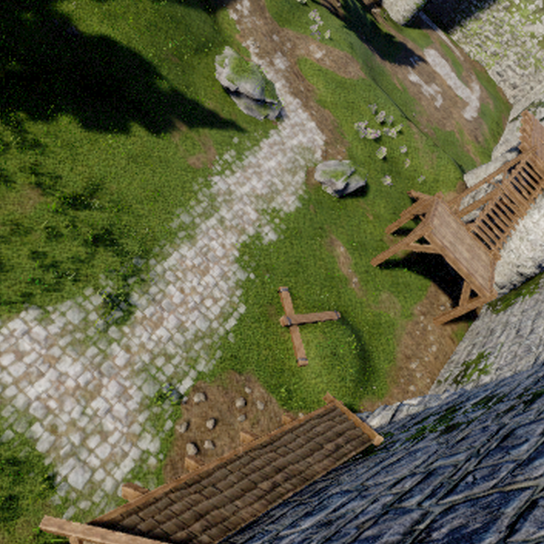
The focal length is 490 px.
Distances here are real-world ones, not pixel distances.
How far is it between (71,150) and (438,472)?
45.9 feet

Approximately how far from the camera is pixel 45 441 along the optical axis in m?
11.0

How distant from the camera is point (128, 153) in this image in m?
16.6

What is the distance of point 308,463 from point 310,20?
29.5 metres

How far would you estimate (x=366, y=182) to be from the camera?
85.8 feet

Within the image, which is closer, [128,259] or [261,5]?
[128,259]

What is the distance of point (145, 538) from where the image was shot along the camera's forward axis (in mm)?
6383

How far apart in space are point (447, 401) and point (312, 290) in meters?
9.01

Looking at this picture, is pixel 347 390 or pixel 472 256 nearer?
pixel 347 390

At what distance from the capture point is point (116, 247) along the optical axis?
14425mm

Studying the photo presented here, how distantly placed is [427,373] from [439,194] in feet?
25.7

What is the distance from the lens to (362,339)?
64.2 feet

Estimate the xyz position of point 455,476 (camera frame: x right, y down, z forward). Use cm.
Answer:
(179, 200, 511)

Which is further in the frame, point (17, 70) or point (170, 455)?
point (17, 70)

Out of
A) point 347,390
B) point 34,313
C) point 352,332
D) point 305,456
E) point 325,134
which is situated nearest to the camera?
point 305,456

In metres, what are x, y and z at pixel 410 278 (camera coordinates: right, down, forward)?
(6.44, 0.20, 23.56)

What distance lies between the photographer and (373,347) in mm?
19907

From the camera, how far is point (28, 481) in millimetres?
10497

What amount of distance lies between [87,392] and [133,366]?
4.72 feet

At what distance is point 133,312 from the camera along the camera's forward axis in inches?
549

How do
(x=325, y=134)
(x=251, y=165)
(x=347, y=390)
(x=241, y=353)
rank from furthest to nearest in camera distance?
(x=325, y=134), (x=251, y=165), (x=347, y=390), (x=241, y=353)

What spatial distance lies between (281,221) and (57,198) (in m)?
8.94

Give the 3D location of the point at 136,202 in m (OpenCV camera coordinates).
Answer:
(-4.48, -2.31, 15.85)
